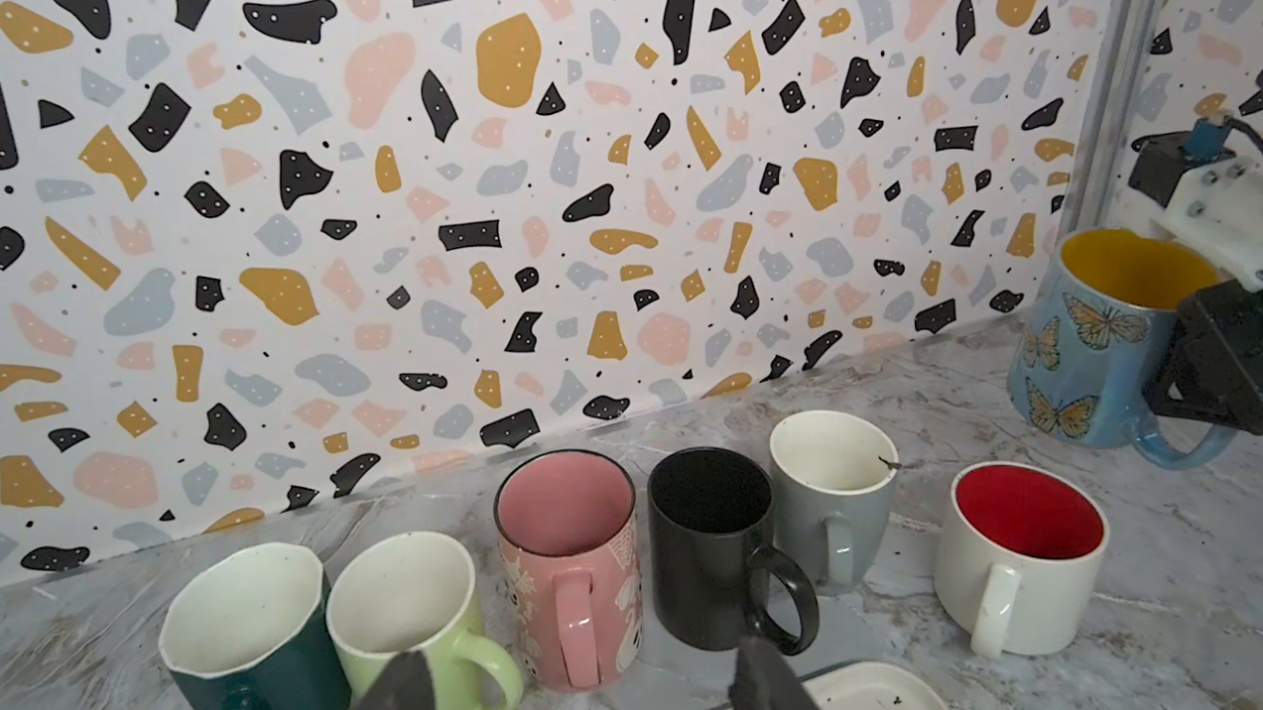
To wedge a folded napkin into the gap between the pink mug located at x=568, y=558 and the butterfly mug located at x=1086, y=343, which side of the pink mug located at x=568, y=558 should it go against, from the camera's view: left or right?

Right.

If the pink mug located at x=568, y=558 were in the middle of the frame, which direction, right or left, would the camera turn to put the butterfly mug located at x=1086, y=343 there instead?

Right.

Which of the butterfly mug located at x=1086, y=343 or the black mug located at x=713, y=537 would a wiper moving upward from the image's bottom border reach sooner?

The black mug.

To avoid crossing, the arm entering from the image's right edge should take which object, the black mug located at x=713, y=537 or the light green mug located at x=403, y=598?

The black mug.

